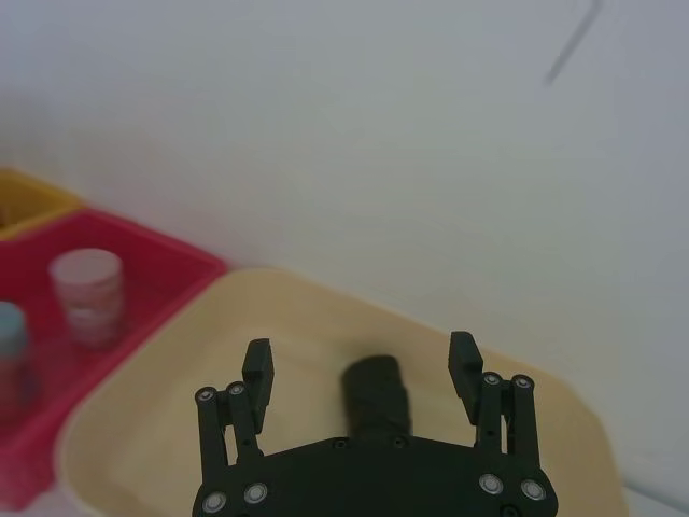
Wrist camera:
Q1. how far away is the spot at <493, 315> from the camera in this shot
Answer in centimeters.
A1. 36

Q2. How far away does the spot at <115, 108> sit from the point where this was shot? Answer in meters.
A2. 0.39

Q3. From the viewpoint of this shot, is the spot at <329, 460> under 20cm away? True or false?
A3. true

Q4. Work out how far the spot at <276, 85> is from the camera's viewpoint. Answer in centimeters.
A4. 33

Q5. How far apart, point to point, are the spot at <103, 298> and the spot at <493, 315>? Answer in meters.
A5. 0.33

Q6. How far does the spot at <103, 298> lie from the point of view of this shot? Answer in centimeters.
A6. 36

